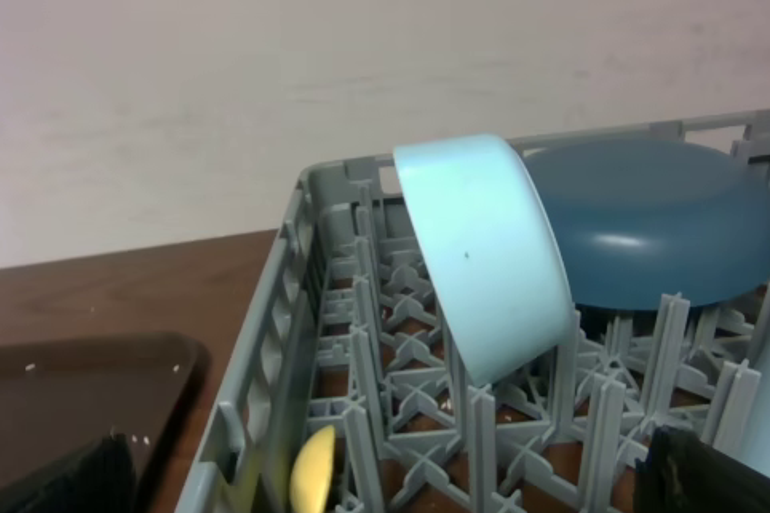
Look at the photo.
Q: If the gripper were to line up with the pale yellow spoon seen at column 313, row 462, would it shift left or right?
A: Left.
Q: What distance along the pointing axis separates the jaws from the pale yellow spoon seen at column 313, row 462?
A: 12.7 cm.
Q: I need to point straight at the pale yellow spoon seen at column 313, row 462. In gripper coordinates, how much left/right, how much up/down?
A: Left: 3.3 cm, down: 11.7 cm.
